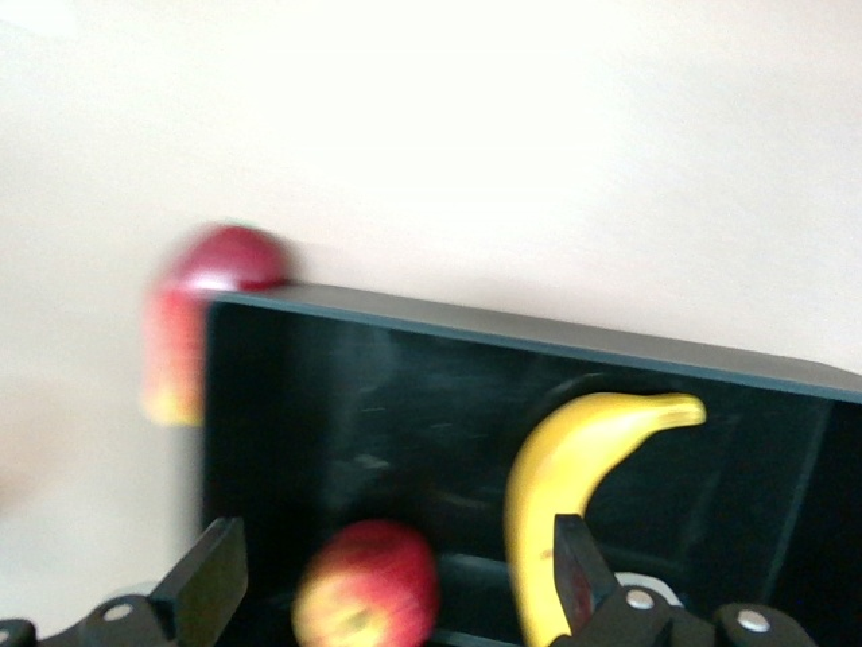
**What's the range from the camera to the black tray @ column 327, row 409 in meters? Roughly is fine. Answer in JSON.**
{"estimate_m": 0.33}

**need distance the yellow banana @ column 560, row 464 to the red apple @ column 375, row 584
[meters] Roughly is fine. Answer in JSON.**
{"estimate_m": 0.12}

